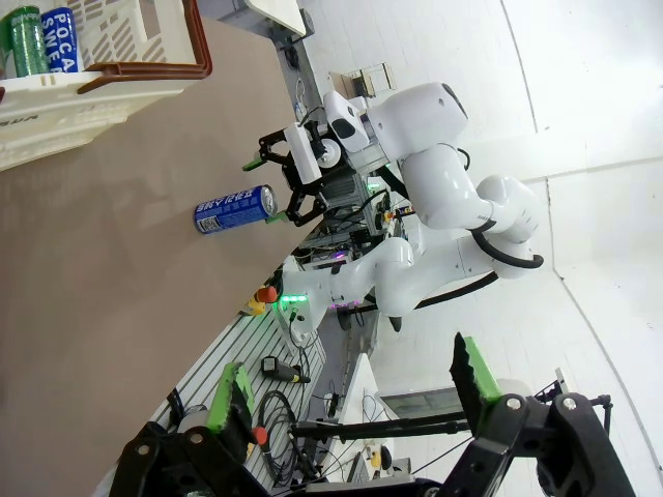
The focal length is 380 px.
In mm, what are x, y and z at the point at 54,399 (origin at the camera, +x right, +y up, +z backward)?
(-288, -149, -289)

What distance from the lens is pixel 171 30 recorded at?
11.95 inches

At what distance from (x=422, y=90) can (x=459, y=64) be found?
3580 millimetres

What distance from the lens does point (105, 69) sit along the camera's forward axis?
7.85 inches

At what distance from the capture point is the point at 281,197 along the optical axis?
919 mm

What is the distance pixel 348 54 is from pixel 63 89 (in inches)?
162.39

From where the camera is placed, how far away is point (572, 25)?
2740 mm

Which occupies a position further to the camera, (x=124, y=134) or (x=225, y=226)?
(x=225, y=226)

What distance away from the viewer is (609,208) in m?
3.464

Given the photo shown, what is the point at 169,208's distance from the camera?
1.737 feet

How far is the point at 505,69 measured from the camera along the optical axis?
10.651 ft

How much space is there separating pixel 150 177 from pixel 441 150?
16.82 inches

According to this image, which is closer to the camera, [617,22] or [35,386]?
[35,386]

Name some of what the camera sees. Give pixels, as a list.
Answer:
- green can (23, 39)

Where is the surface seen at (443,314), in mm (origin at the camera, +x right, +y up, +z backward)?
(1308, -713, -4311)

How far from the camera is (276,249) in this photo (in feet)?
2.792

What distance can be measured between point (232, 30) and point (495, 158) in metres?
3.594

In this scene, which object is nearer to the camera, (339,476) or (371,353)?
(339,476)
